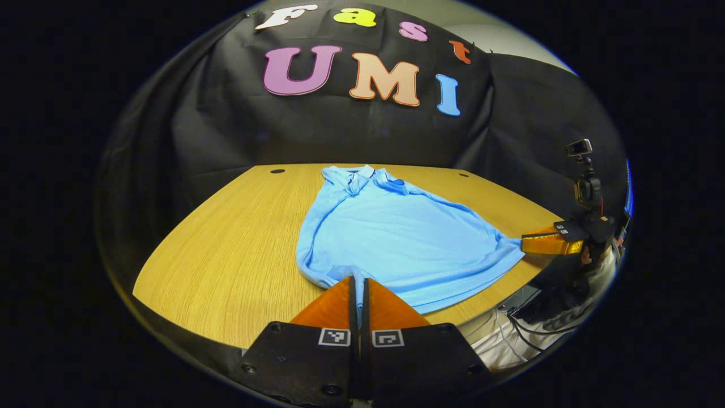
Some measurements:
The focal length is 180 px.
From the wooden table at pixel (226, 243), how far is the light blue shirt at pixel (391, 235)?
Answer: 263 millimeters.
Tell me the distance from the camera to the light blue shirt at pixel (391, 235).
Answer: 284 millimeters.
the depth at the wooden table at pixel (226, 243)?
Answer: 215 millimeters.
Distance of the point at (250, 162) from the lens?
Answer: 627 millimeters.
What's the z-distance of the point at (397, 163) from the camera?
Answer: 792 millimeters.
